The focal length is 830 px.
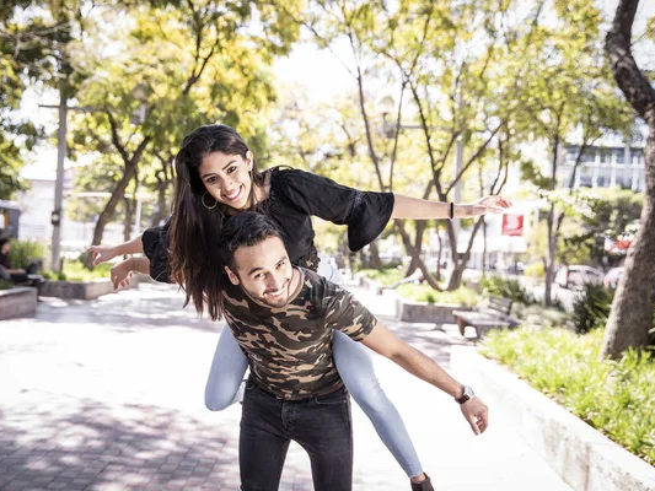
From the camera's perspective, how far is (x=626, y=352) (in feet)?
27.1

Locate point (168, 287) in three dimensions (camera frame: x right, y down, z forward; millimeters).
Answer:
(-5344, 1429, 27793)

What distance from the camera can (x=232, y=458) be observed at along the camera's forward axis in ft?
19.1

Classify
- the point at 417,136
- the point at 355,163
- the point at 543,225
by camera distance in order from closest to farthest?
1. the point at 417,136
2. the point at 355,163
3. the point at 543,225

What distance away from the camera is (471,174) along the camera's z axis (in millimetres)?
38557

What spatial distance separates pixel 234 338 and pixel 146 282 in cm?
2817

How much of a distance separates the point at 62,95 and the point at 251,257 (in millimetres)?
17987

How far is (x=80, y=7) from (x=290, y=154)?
77.0 ft

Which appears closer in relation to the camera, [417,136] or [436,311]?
[436,311]

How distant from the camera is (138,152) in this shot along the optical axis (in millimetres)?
20623

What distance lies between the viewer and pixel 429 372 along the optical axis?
292 cm

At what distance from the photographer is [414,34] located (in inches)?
690

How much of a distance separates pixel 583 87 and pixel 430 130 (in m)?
3.97

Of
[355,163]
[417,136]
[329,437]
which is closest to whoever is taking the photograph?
[329,437]

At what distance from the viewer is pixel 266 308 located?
2.85m

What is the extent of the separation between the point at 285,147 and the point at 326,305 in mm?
37255

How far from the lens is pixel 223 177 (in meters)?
3.08

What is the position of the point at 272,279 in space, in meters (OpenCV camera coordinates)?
(-0.18, 0.11, 2.71)

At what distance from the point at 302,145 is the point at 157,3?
906 inches

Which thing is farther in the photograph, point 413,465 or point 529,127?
point 529,127

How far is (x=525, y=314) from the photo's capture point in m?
16.4

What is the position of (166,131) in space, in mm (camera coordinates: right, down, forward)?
(-3860, -2725, 19767)

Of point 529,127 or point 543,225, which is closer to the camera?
point 529,127
